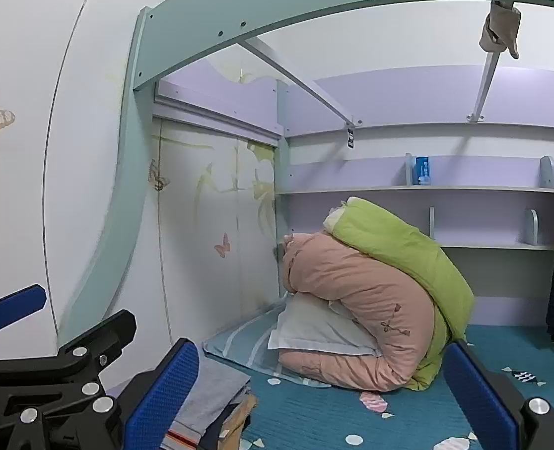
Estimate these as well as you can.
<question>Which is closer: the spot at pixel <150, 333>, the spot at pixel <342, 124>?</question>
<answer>the spot at pixel <150, 333></answer>
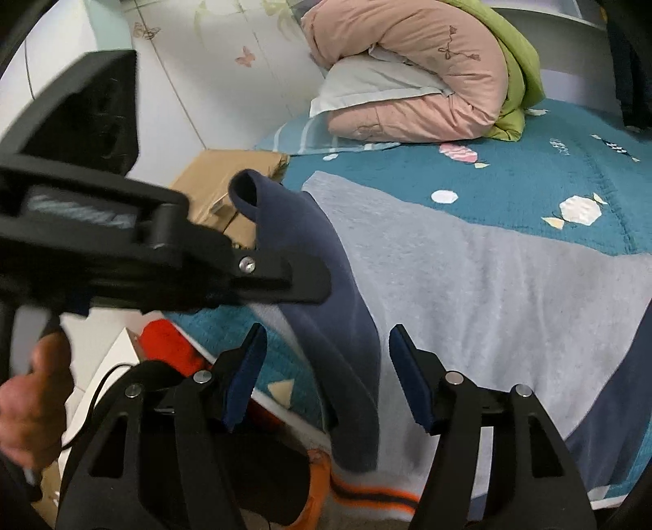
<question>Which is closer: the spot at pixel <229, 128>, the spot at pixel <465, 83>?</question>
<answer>the spot at pixel <465, 83></answer>
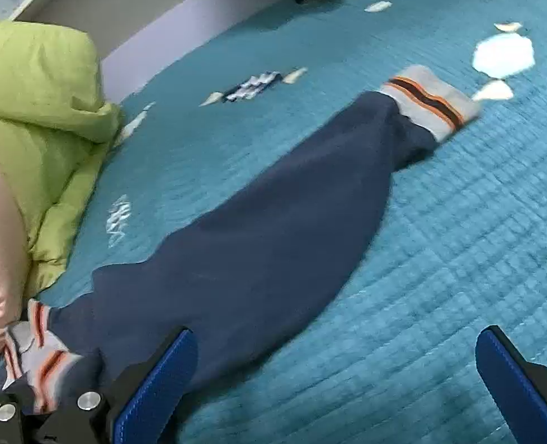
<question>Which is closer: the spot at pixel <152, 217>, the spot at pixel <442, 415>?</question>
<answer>the spot at pixel <442, 415></answer>
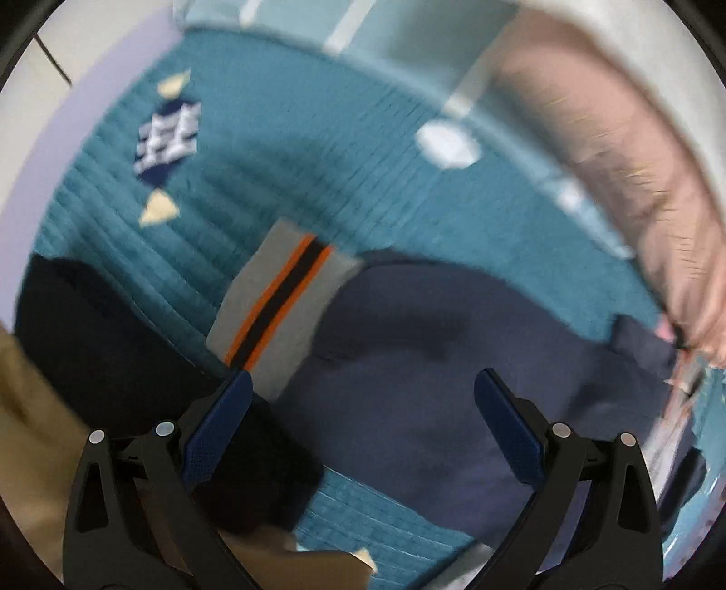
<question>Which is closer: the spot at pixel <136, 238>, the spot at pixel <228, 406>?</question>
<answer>the spot at pixel <228, 406></answer>
